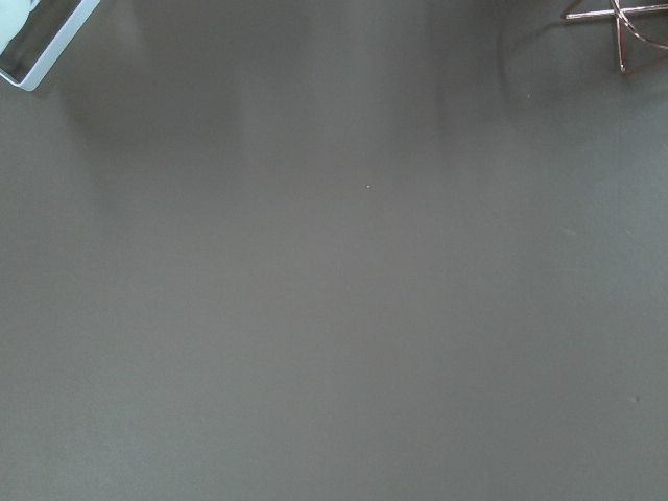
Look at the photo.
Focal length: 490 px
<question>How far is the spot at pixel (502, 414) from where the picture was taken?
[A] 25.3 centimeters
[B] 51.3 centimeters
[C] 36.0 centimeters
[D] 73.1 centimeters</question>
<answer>C</answer>
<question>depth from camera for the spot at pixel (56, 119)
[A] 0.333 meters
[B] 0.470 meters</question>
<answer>A</answer>
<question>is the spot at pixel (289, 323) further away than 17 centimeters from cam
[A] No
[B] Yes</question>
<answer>B</answer>
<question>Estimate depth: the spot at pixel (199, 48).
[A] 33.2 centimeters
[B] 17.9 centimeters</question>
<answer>A</answer>
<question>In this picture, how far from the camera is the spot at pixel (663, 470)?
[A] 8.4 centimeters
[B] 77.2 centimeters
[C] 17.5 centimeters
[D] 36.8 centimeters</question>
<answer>D</answer>
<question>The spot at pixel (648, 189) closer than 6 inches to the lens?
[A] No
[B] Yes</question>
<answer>A</answer>
